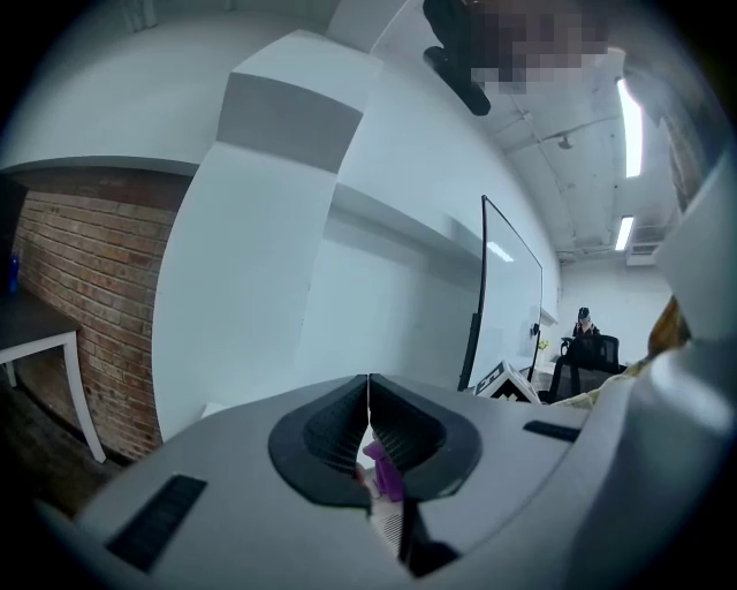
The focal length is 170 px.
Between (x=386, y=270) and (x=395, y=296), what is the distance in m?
0.130

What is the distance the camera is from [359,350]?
71.9cm

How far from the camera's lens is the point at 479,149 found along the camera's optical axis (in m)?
1.078

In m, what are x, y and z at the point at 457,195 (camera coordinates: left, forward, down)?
(-0.506, 0.834, -0.533)

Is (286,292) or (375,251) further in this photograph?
(375,251)

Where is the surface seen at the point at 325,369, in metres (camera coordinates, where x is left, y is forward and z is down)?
(0.166, 0.654, 0.316)

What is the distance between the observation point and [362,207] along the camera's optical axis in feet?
2.121

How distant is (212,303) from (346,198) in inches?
21.41

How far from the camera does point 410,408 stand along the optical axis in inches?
2.80

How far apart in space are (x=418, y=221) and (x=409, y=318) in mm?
449

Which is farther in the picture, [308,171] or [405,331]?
[405,331]

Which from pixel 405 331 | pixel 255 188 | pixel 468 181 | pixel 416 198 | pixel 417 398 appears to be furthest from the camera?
pixel 468 181

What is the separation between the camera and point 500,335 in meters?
0.759

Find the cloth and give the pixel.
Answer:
(382, 476)

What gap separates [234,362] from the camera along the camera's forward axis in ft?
1.197

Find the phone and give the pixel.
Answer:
(394, 529)

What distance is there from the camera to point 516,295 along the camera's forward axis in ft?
2.846

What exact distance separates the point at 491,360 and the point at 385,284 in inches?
25.65

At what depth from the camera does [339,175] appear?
0.514 metres
